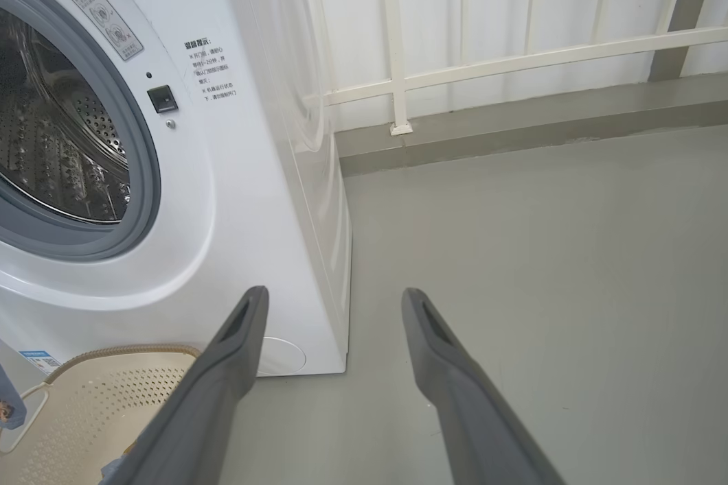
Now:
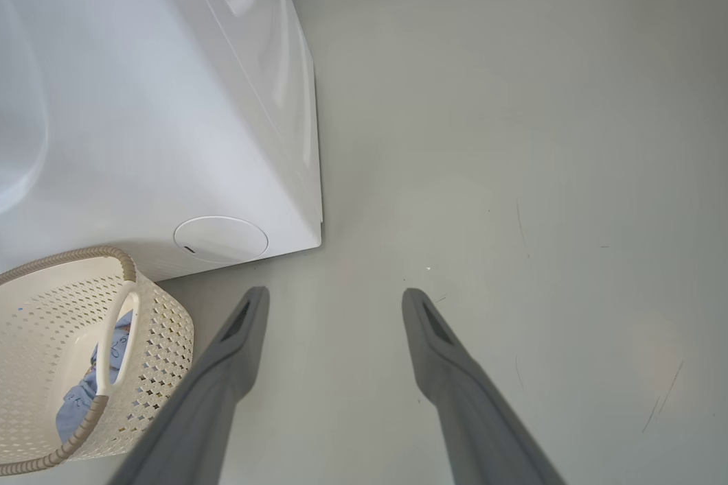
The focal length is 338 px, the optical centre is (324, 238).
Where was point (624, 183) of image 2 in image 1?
[582, 359]
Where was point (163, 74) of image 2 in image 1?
[281, 251]
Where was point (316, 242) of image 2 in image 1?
[342, 368]
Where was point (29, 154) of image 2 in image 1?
[171, 274]
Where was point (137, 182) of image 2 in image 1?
[233, 304]
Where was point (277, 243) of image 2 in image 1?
[312, 363]
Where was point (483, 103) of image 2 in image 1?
[478, 280]
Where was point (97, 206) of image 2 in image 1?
[196, 314]
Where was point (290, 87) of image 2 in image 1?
[340, 251]
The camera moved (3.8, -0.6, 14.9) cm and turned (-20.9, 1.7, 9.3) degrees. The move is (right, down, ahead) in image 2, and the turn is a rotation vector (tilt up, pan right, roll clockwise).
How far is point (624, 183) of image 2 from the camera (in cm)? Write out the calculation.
Same point in image 1: (582, 359)
Lens distortion: too large to triangulate
Estimated depth ≈ 36.6 cm
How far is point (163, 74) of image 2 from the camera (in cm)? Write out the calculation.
Same point in image 1: (281, 251)
Lens distortion: small
Corrected for the turn = (281, 251) rotated by (20.9, -1.7, -9.3) degrees = (261, 132)
Disparity in x = 261 − 163 = 98 px
Pixels from centre = 261 − 324 = -63 px
Depth = (focal length × move right − pixels from centre × move ahead) / disparity = (338 × 3.8 − (-63) × 14.9) / 98 = (1284.4 − (-938.7)) / 98 = 2223.1 / 98 = 22.7 cm
